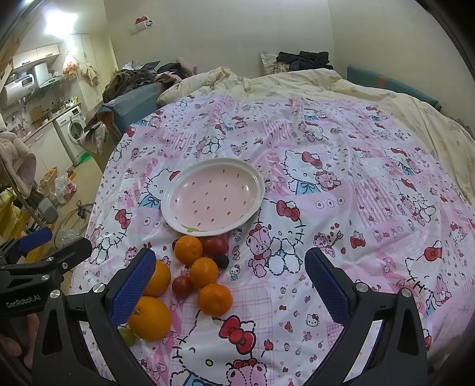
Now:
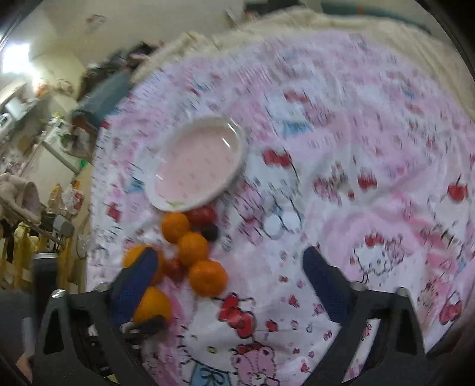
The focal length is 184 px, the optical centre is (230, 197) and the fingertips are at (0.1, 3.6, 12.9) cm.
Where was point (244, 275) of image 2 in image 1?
[246, 302]
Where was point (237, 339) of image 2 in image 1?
[236, 354]
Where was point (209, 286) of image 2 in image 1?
[219, 306]
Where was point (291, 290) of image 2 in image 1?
[288, 317]
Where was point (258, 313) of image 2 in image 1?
[258, 333]
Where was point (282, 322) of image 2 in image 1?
[277, 343]
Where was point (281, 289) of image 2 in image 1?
[280, 315]
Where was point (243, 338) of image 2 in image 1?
[242, 353]
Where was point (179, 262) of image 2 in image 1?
[187, 281]
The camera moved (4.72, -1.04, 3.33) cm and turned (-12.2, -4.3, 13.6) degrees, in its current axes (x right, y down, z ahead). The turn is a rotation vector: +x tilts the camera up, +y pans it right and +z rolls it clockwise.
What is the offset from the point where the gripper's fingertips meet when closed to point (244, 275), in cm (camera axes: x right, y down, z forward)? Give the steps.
In image 1: (246, 302)
Lens distortion: too large to triangulate
Depth by eye ≈ 19.2 cm
Right of the camera ≈ 1.6 cm
Down from the camera ≈ 8.7 cm
From the fingertips = (right, down, depth) − fingertips = (1.6, 8.7, 19.2) − (0.1, 3.6, 12.9) = (1.5, 5.1, 6.3) cm
Would closing now pinch that exact spot? no
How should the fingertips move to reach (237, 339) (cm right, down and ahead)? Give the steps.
In image 1: (236, 354)
Lens distortion: too large to triangulate
Depth by eye ≈ 14.1 cm
Right of the camera ≈ 0.8 cm
Down from the camera ≈ 13.9 cm
From the fingertips = (right, down, depth) − fingertips = (0.8, 13.9, 14.1) − (0.1, 3.6, 12.9) = (0.7, 10.3, 1.2) cm
Would closing now pinch that exact spot? no
